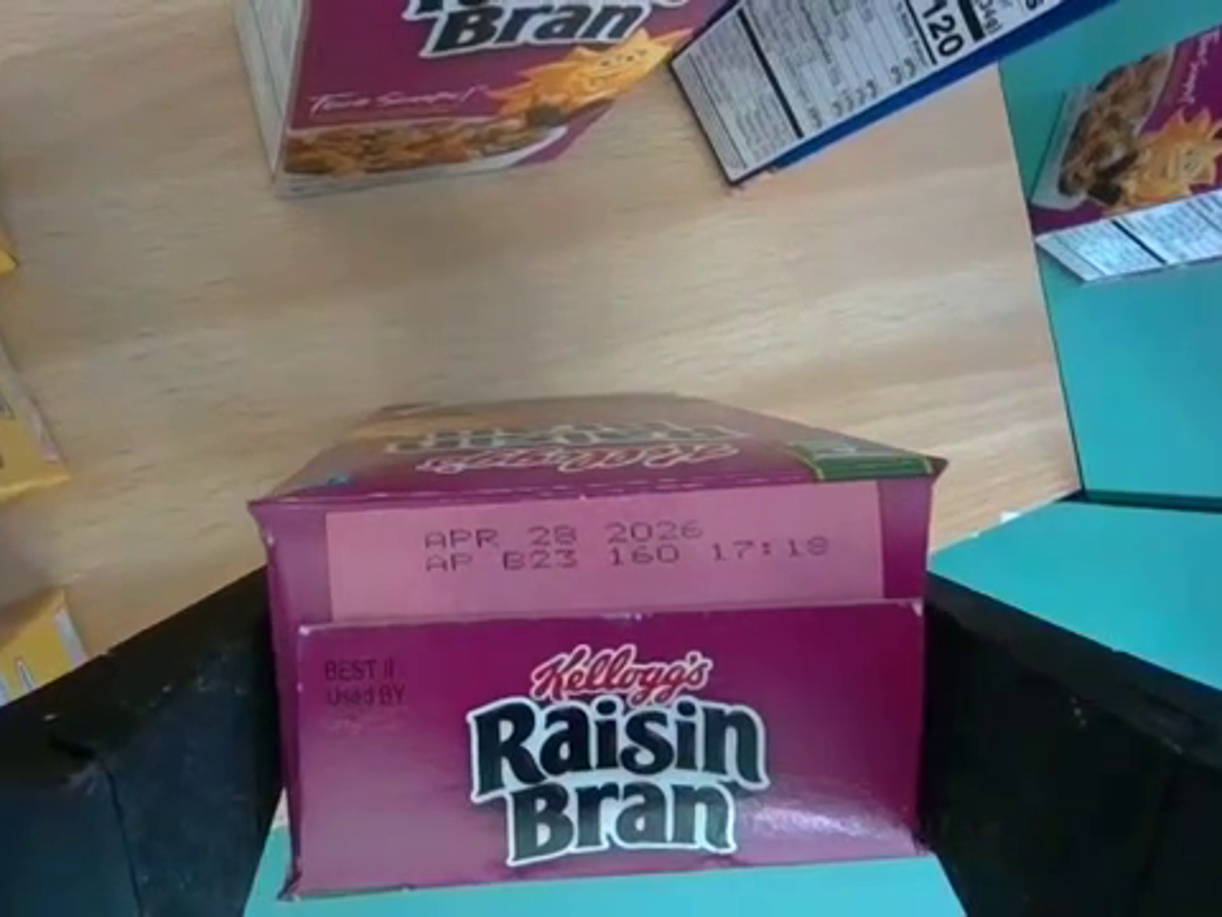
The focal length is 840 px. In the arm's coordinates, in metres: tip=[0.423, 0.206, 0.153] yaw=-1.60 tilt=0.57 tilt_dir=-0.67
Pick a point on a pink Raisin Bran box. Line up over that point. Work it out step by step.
Pink Raisin Bran box: at (591, 648)
Going straight down, the gripper lands at: (608, 602)
Offset right in the picture ≈ -0.012 m
Offset up in the picture ≈ -0.003 m
Picture right, in the arm's axes = (cos(yaw), sin(yaw)) = (cos(-1.60), sin(-1.60)) = (-0.029, -1.000)
Picture up, in the arm's axes = (-sin(yaw), cos(yaw)) = (1.000, -0.029)
Move = offset right * picture right + offset up * picture up = -0.012 * (-0.029, -1.000) + (-0.003) * (1.000, -0.029) = (-0.003, 0.012) m
Target = tip + move = (0.423, 0.206) + (-0.003, 0.012) = (0.420, 0.218) m
Length of the move = sqrt((-0.003)^2 + 0.012^2) = 0.012 m
Already lined up (within 0.02 m)? 0.012 < 0.02, so yes
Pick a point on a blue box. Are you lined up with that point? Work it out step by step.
Blue box: at (864, 62)
Going straight down, the gripper lands at: (608, 602)
Offset right in the picture ≈ 0.079 m
Offset up in the picture ≈ 0.109 m
Picture right, in the arm's axes = (cos(yaw), sin(yaw)) = (cos(-1.60), sin(-1.60)) = (-0.029, -1.000)
Picture up, in the arm's axes = (-sin(yaw), cos(yaw)) = (1.000, -0.029)
Move = offset right * picture right + offset up * picture up = 0.079 * (-0.029, -1.000) + 0.109 * (1.000, -0.029) = (0.107, -0.082) m
Target = tip + move = (0.423, 0.206) + (0.107, -0.082) = (0.530, 0.124) m
Length of the move = sqrt(0.107^2 + (-0.082)^2) = 0.135 m
Lined up (within 0.02 m)? 0.135 >= 0.02, so no
